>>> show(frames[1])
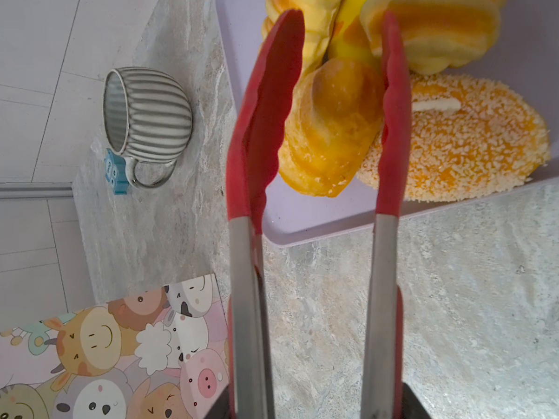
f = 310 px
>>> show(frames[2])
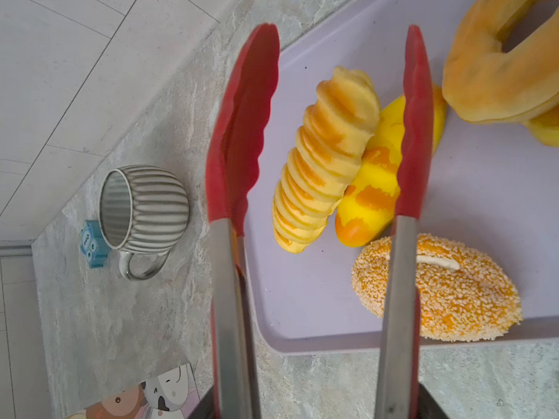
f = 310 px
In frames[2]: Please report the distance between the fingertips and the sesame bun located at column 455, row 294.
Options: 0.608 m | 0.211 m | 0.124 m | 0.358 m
0.124 m
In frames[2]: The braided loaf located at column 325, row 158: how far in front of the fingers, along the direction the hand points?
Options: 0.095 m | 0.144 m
0.144 m
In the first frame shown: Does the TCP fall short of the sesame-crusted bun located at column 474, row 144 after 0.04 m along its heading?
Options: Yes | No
Yes
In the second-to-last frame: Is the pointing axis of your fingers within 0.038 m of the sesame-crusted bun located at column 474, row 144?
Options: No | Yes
No
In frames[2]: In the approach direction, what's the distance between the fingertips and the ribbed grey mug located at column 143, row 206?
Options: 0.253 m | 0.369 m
0.253 m
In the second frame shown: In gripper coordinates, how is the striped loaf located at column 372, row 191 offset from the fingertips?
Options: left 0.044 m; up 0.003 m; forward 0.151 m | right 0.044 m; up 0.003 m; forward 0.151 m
right 0.044 m; up 0.003 m; forward 0.151 m
